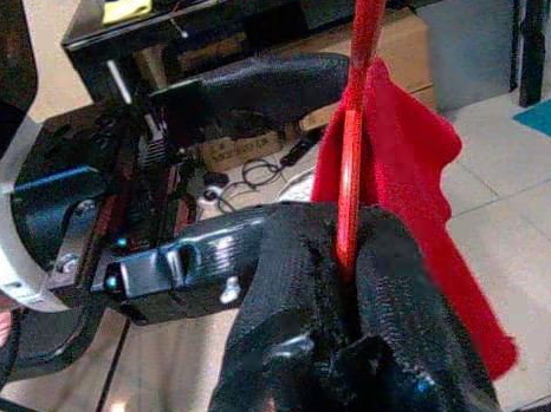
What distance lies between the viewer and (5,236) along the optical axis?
0.133 metres

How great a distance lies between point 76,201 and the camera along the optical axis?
5.38 inches

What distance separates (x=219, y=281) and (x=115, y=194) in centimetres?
4.4

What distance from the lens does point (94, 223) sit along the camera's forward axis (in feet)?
0.441

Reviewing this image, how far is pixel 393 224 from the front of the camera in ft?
0.265

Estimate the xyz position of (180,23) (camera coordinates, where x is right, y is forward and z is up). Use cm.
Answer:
(-21.8, 109.4, 42.2)

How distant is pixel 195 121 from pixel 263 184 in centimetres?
130.5

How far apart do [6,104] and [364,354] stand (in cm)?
11.8

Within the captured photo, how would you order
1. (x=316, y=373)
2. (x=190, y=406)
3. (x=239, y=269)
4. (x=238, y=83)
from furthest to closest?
1. (x=190, y=406)
2. (x=238, y=83)
3. (x=239, y=269)
4. (x=316, y=373)

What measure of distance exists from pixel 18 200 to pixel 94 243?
0.026 meters

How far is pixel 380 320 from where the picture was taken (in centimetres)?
6.3

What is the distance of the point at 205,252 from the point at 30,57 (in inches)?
3.19

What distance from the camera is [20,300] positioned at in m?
0.141

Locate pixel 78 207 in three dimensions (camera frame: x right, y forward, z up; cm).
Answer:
(-5.5, 13.7, 0.0)

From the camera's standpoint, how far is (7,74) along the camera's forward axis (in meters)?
0.131

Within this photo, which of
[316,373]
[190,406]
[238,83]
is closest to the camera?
[316,373]

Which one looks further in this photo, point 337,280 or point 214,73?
point 214,73

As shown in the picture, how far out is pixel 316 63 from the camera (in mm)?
170

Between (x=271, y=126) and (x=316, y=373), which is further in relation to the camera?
(x=271, y=126)

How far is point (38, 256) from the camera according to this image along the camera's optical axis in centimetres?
14.0

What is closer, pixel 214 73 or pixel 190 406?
pixel 214 73

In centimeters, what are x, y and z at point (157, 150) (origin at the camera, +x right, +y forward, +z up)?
(-4.2, 17.0, 2.0)
